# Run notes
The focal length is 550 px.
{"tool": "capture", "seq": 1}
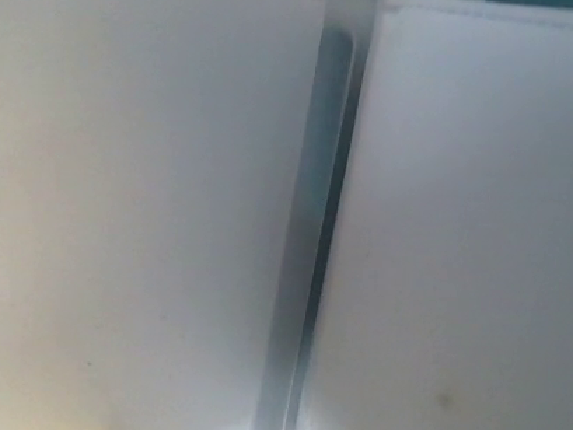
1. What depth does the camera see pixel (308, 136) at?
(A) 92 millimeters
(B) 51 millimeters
A
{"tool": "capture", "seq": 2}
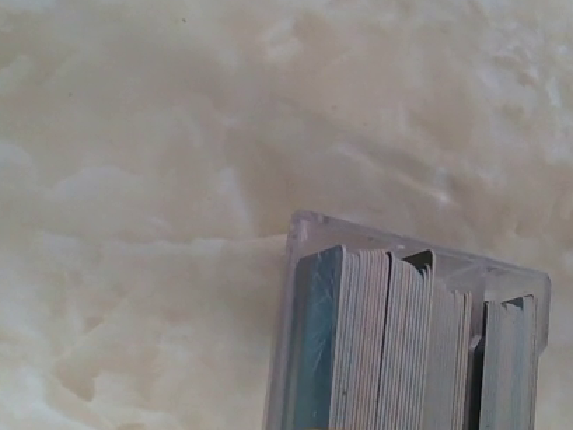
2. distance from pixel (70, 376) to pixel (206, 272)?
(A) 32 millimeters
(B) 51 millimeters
B
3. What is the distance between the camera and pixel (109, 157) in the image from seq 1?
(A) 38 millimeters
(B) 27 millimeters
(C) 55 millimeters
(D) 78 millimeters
D
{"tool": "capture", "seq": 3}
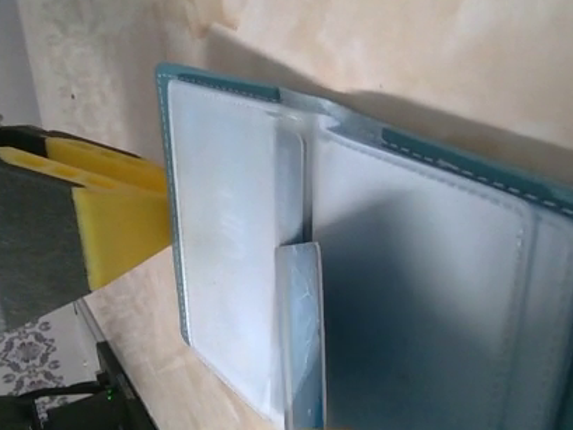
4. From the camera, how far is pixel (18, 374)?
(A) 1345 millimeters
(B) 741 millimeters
B
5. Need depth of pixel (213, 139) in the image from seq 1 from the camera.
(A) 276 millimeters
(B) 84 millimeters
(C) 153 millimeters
B
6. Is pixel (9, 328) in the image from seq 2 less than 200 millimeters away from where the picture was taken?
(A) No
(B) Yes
B
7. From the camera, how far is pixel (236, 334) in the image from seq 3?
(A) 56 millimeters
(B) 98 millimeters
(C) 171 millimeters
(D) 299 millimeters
C
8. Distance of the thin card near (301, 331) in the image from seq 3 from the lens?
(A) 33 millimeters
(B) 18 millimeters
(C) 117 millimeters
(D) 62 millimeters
C
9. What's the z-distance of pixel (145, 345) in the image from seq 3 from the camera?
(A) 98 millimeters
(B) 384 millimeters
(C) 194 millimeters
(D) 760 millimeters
B
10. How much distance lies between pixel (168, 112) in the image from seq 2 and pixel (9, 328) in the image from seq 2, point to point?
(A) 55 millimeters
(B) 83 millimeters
B
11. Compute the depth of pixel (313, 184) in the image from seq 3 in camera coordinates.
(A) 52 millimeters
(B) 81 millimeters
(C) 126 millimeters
C
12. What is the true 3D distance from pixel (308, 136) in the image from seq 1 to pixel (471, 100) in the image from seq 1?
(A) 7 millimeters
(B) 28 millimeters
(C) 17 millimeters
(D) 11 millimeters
B
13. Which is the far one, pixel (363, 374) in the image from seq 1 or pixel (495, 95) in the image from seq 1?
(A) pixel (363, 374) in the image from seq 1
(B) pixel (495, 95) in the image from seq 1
A
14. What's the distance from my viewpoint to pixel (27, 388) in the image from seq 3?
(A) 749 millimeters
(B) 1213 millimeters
A
